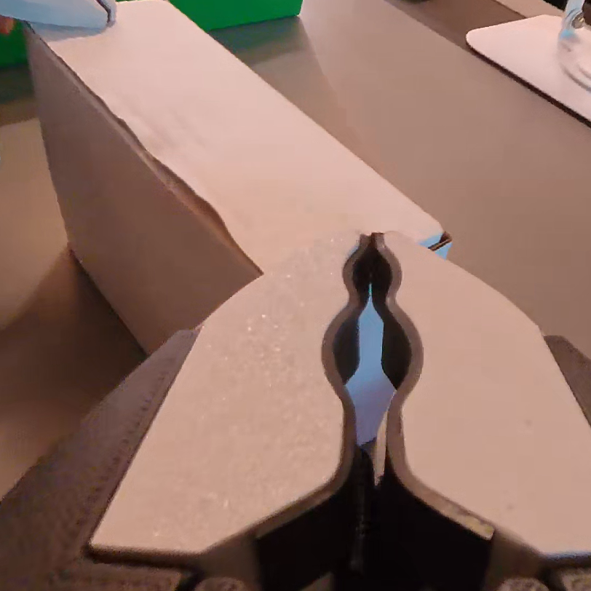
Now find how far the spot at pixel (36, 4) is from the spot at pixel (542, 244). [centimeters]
26.5 centimeters.

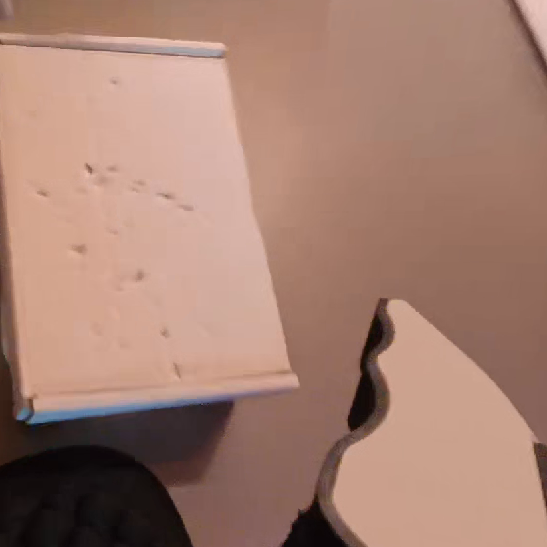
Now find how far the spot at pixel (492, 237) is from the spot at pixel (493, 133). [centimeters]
7.9 centimeters.

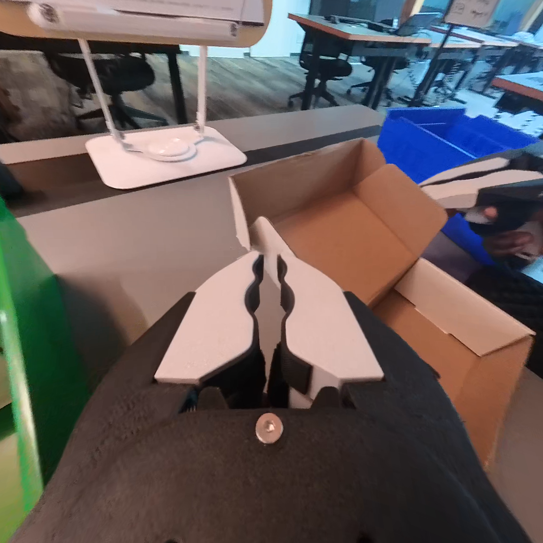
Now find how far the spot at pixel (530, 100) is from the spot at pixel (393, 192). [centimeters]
175.0 centimeters.

